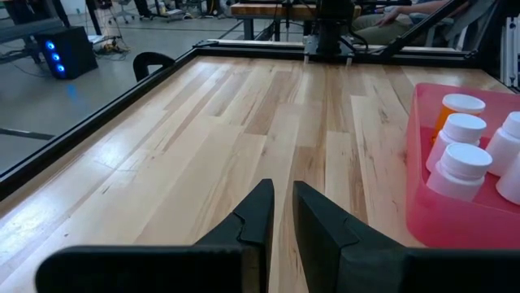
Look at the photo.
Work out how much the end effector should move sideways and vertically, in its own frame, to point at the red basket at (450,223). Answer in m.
right: 0.147 m, down: 0.077 m
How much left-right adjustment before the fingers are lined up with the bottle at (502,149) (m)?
right: 0.278 m
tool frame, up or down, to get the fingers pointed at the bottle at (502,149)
down
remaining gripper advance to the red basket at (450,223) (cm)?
8.7 cm
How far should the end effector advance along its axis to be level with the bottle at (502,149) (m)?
0.198 m
